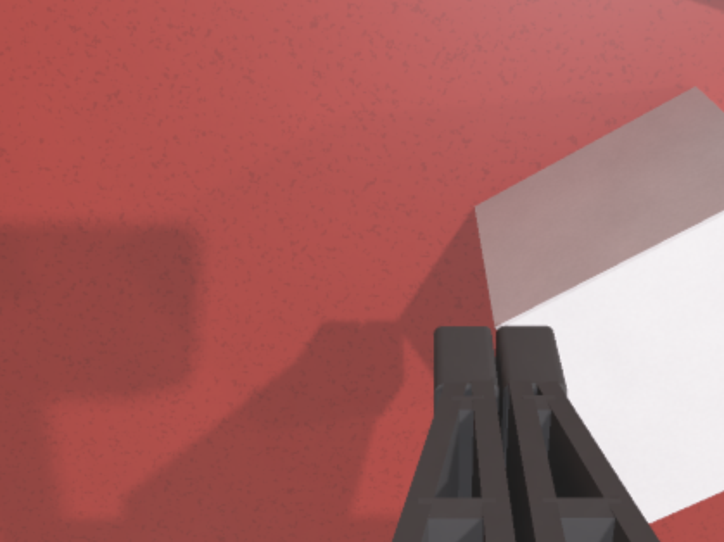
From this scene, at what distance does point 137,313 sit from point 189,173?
0.132 ft

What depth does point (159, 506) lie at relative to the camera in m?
0.251

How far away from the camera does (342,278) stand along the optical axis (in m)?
0.216

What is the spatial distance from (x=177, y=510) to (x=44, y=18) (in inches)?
5.28

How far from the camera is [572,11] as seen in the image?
0.184 metres

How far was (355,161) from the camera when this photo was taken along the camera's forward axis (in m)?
0.202

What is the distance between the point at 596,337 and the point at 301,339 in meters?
0.089

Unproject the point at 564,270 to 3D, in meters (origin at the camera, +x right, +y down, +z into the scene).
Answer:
(0.036, 0.000, 0.159)

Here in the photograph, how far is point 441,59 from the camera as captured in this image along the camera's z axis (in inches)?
7.49

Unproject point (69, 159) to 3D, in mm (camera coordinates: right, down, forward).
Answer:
(-66, -25, 205)

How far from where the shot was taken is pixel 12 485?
0.249 metres

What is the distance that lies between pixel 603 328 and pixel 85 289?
12.7cm

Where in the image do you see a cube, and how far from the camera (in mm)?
(683, 304), 152 mm

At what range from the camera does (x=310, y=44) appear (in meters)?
0.190

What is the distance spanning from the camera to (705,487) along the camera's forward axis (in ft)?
0.558
